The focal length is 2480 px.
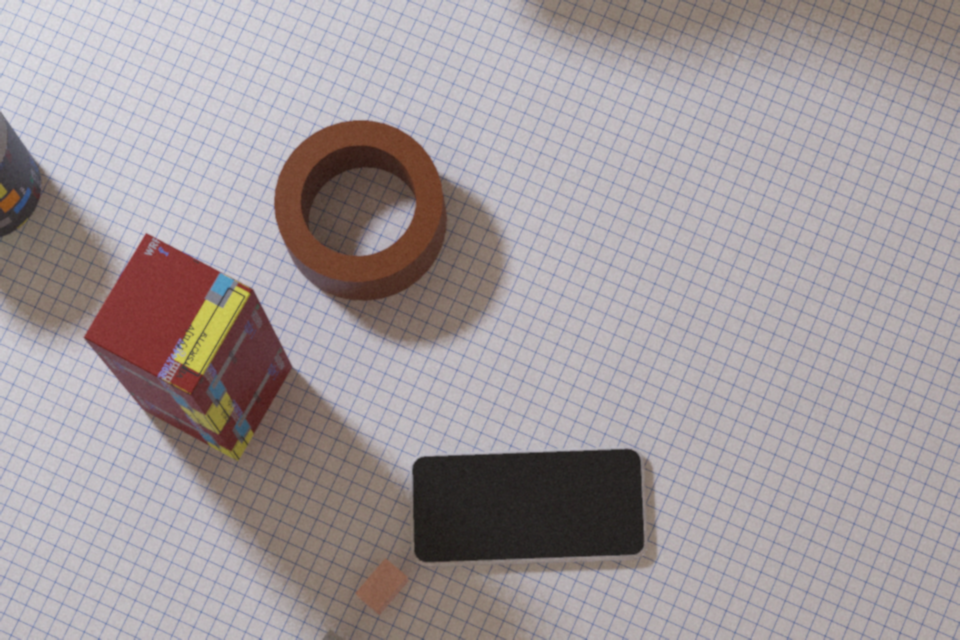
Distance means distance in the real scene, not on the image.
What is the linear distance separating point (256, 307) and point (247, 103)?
257 millimetres

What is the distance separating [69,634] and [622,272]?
0.435 metres

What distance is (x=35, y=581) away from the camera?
162.3cm

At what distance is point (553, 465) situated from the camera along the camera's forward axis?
161.9cm

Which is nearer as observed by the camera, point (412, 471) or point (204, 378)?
point (204, 378)

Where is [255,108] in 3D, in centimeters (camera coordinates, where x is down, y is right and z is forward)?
(-14.5, -15.4, 169.8)

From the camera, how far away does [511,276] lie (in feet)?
5.447

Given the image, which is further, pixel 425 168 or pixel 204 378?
pixel 425 168

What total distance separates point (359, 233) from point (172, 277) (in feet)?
0.773

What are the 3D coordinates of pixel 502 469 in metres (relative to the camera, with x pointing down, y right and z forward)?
(0.098, 0.015, 1.619)

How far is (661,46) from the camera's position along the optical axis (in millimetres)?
1696

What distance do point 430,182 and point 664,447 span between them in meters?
0.232

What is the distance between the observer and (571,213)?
5.476ft

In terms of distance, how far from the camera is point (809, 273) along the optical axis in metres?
1.652

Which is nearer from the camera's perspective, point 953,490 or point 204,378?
point 204,378

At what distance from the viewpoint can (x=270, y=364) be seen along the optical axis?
5.213 ft

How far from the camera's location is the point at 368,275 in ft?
5.298
